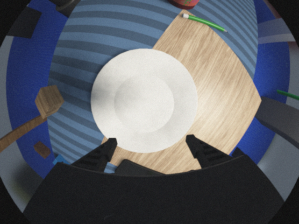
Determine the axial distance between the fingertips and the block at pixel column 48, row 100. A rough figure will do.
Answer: 2 inches
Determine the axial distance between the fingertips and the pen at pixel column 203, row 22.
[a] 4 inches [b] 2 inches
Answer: [a]
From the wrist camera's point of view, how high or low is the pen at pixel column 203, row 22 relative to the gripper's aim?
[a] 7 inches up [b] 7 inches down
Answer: [a]
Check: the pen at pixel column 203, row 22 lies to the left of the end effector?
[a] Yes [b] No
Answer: [b]
